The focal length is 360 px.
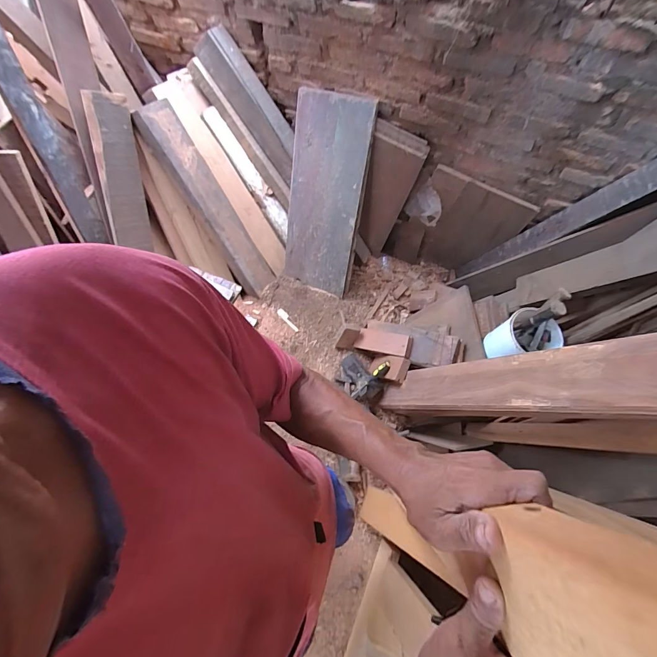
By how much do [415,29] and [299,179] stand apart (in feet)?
1.914

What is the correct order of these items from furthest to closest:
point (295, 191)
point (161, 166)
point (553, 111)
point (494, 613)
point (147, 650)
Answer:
1. point (295, 191)
2. point (161, 166)
3. point (553, 111)
4. point (494, 613)
5. point (147, 650)

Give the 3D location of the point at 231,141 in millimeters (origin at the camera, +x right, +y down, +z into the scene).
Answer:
(-353, -700, 1303)

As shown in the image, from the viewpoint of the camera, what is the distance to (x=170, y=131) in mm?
1095

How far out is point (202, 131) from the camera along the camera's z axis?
3.985 feet

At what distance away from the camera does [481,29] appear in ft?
2.609

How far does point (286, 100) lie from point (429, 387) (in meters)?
1.113

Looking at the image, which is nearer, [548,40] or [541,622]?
[541,622]

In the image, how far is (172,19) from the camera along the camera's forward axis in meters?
1.123

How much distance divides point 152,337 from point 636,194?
1260 mm

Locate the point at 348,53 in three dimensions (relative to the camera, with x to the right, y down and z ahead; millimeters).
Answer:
(62, -830, 1009)

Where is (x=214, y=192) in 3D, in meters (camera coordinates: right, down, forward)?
(-0.394, -0.485, 1.256)

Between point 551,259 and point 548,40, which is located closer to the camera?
point 548,40

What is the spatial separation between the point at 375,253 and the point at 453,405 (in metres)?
0.889

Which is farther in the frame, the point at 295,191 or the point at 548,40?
the point at 295,191

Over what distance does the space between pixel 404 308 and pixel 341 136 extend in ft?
2.502

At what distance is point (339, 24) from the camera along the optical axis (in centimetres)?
92.6

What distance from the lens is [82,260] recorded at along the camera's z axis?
0.722 ft

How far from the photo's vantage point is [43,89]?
111.0cm

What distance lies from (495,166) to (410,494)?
46.24 inches

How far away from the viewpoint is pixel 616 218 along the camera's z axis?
100.3 cm

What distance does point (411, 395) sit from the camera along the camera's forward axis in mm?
1168

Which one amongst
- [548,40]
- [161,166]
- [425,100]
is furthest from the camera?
[161,166]
